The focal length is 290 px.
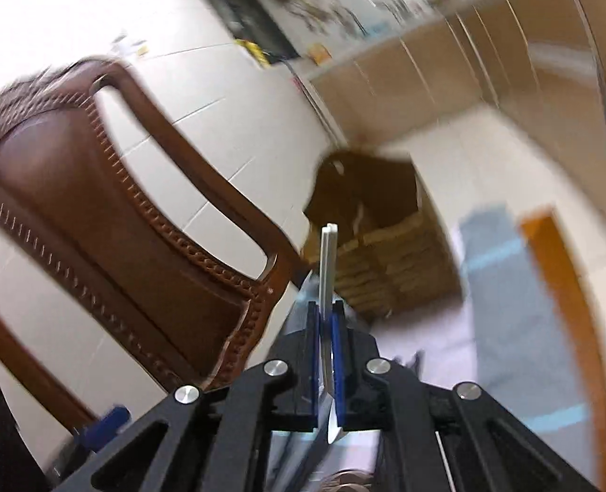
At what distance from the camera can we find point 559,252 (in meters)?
0.237

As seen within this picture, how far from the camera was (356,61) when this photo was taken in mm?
1761

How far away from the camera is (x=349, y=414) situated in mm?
70

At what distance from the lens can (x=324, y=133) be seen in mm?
1861

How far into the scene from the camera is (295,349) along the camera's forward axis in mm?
97

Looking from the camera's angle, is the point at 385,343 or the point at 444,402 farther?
the point at 385,343

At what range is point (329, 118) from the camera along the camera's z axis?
1944 millimetres

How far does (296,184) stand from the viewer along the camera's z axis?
1422 mm

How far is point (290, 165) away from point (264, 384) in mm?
1423

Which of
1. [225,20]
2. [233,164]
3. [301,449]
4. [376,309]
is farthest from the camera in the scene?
[225,20]

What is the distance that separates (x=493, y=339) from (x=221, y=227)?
0.893m

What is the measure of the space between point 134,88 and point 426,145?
1.780 meters

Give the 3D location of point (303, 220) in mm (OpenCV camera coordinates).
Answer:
(0, -124, 1385)

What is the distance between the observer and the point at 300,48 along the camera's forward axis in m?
2.231

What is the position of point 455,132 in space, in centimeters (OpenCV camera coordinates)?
(98.7, -74.5, 160.6)

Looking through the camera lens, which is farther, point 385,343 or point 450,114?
point 450,114

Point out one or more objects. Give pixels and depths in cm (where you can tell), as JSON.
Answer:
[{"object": "spoon handle", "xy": [328, 260], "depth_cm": 10.8}, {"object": "holder", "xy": [378, 232]}]

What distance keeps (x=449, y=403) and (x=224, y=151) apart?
45.23 inches
